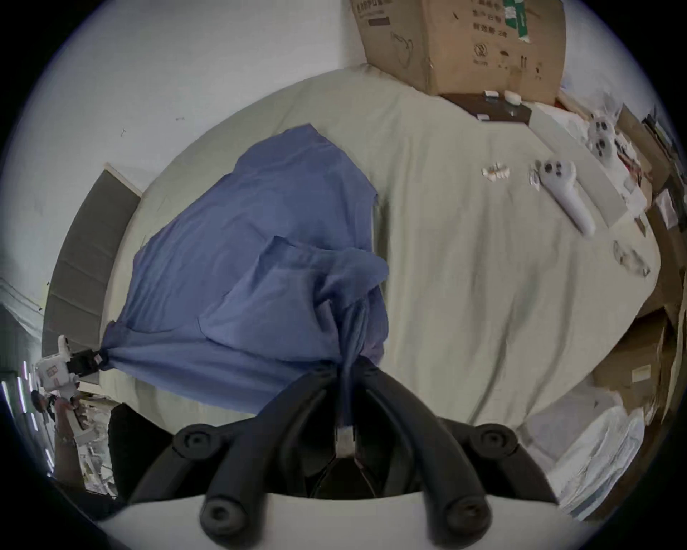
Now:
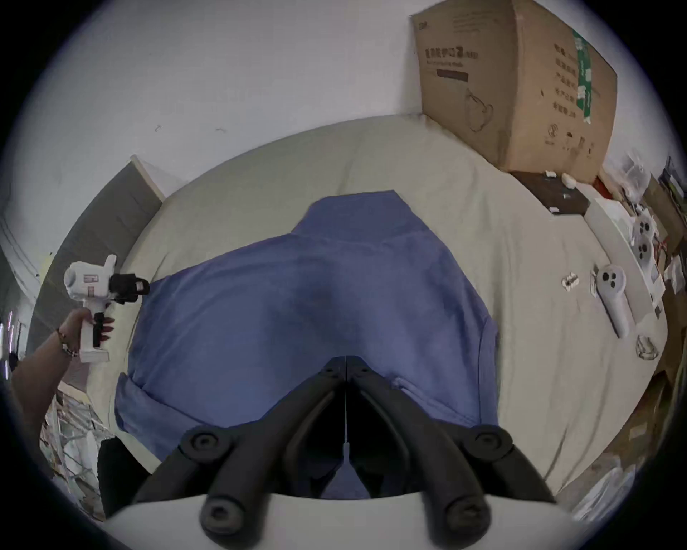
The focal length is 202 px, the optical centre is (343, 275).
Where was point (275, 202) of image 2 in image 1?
[224, 161]
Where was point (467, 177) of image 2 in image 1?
[387, 103]
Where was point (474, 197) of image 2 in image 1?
[388, 116]
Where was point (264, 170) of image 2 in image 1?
[219, 140]
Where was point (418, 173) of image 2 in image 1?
[340, 109]
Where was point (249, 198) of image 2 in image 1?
[205, 164]
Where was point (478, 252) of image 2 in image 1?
[379, 153]
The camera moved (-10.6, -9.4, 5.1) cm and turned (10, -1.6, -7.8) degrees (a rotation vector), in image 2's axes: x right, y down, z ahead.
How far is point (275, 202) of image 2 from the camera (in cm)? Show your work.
Same point in image 1: (224, 161)
Lens distortion: too large to triangulate
Depth by eye: about 41.1 cm
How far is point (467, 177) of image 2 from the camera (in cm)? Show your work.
Same point in image 1: (387, 103)
Lens distortion: too large to triangulate
Depth by eye: about 34.5 cm
